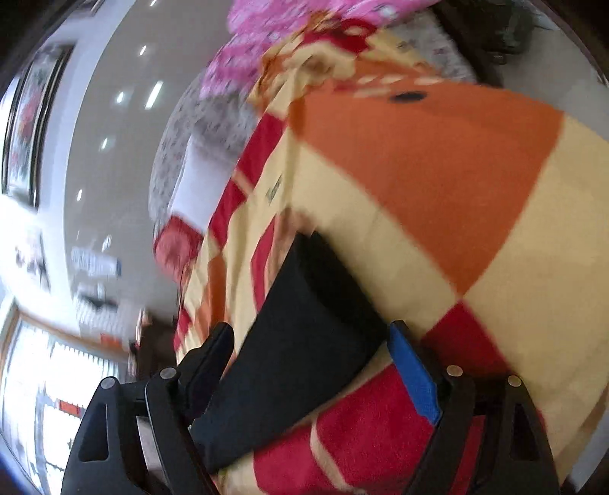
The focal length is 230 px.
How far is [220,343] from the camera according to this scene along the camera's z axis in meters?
0.098

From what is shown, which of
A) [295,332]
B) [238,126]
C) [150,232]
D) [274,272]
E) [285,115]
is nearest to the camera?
[295,332]

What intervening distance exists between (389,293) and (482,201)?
72 mm

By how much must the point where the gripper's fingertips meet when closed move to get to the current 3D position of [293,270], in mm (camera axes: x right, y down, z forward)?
(-13, -30, 44)

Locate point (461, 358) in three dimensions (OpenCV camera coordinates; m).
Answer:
(0.068, 0.043, 0.082)

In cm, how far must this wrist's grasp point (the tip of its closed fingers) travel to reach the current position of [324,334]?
1.8

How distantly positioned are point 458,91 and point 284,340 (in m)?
0.224

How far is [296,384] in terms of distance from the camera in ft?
0.516

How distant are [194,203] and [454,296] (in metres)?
1.018

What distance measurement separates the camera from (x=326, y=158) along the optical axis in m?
0.221

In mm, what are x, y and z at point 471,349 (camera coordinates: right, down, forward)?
(70, 38, 79)

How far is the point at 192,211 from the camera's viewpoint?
0.923m

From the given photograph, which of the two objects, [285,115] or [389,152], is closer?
[389,152]

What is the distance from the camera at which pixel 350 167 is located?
7.16 inches

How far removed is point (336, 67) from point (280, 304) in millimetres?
410

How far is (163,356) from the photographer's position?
213.3cm

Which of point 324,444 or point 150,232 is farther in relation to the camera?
point 150,232

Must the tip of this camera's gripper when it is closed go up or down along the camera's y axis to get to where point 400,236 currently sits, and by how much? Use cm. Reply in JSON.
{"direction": "up", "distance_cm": 5.1}

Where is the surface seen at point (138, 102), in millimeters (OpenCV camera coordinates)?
(-956, -894, 815)

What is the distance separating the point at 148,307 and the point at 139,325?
0.630 ft

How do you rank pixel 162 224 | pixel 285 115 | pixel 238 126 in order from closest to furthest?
pixel 285 115 → pixel 238 126 → pixel 162 224

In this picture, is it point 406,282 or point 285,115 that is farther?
point 285,115

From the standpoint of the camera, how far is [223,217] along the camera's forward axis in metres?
0.408

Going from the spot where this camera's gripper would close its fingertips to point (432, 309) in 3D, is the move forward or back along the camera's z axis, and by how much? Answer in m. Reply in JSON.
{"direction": "back", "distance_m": 0.028}

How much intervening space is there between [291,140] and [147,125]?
1.257m

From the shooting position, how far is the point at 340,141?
197mm

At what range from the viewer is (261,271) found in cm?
28.6
